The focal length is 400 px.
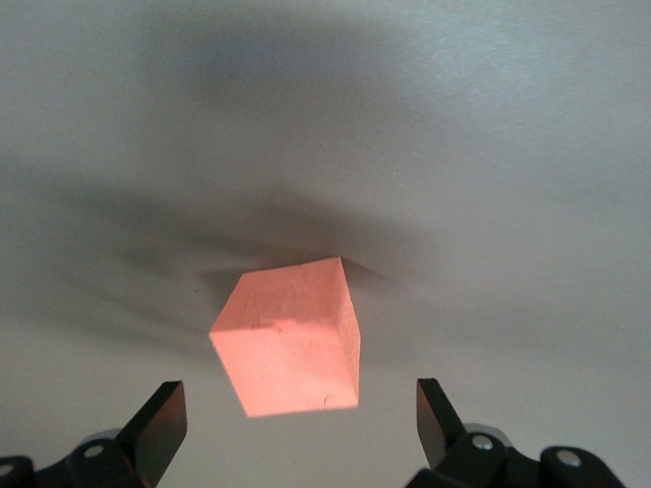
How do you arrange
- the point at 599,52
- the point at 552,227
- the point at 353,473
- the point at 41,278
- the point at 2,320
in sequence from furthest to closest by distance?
the point at 353,473 > the point at 2,320 > the point at 41,278 > the point at 552,227 > the point at 599,52

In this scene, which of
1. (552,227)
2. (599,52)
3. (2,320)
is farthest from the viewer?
(2,320)

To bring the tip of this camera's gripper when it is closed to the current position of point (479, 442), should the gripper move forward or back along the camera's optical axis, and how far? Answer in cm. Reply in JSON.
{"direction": "back", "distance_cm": 5.9}

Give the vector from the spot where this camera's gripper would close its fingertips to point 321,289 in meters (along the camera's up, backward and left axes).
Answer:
(0.036, -0.049, -0.007)

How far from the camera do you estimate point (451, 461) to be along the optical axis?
0.098 metres

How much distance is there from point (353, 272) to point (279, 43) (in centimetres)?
13.4

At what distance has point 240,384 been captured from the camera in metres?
0.205

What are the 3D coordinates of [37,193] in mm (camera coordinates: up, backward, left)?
(32, -241, 180)

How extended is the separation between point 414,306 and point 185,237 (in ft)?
0.496

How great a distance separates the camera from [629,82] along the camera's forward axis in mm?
184

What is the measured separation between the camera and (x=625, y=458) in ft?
0.971

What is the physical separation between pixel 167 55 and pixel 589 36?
0.660ft

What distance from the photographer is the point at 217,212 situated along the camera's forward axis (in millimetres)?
235

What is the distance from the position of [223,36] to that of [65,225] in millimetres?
158

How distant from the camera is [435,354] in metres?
0.268

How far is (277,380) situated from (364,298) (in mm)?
80

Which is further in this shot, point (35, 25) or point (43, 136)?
point (43, 136)

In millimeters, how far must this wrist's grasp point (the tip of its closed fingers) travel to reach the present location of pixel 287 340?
30

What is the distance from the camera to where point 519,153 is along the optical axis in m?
0.203

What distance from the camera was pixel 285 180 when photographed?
22.2 centimetres

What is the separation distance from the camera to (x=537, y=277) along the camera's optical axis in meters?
0.234

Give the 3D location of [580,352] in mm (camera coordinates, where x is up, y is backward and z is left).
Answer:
(-70, -256, -166)

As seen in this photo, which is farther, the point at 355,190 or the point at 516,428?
the point at 516,428

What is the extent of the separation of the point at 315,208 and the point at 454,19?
0.381 feet

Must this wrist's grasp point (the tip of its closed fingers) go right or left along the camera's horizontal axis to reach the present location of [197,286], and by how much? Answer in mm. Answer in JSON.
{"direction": "left", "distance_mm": 76}

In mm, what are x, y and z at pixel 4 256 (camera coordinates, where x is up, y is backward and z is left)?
(-8, -265, 220)

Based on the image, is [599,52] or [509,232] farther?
[509,232]
